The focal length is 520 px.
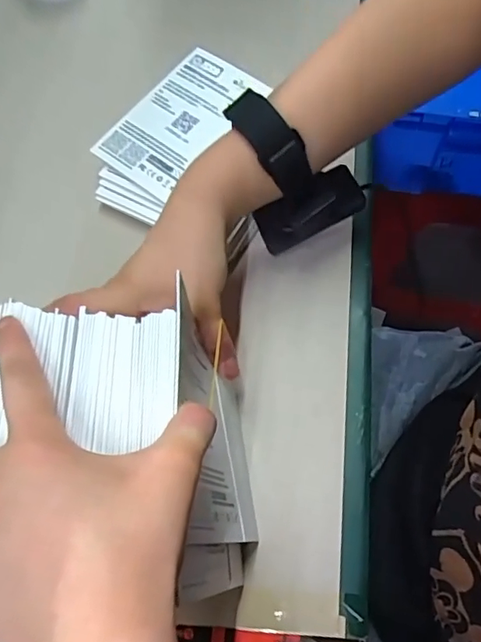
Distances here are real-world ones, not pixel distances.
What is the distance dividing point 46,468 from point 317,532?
0.560 feet

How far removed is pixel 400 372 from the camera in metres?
0.45

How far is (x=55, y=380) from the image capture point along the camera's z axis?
0.23m

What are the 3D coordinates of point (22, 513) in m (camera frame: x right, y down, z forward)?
(-0.071, 0.063, 0.172)

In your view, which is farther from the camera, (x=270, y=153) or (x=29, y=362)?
(x=270, y=153)

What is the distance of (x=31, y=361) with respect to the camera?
216 mm

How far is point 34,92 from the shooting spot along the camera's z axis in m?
0.52

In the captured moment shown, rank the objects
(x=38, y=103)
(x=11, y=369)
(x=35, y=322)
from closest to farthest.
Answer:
(x=11, y=369), (x=35, y=322), (x=38, y=103)

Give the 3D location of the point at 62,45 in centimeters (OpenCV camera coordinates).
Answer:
(-16.1, -25.2, 52.0)

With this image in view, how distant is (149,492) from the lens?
0.18 m

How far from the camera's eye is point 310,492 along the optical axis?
11.69 inches

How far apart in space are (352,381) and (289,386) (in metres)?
0.04

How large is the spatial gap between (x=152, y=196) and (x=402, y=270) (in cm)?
64.4

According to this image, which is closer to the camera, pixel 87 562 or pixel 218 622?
pixel 87 562

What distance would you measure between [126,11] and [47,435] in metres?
0.47

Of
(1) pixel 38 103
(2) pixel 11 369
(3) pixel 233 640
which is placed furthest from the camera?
(1) pixel 38 103

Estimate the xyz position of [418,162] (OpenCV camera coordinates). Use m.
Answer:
(0.228, -0.200, 0.662)

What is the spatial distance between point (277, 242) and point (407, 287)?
26.32 inches

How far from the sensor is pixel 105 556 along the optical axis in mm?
162

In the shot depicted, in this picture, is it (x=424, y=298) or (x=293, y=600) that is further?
(x=424, y=298)

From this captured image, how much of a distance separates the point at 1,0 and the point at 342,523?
1.764 feet

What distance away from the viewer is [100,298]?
11.78 inches

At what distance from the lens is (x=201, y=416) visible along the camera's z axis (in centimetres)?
21.0
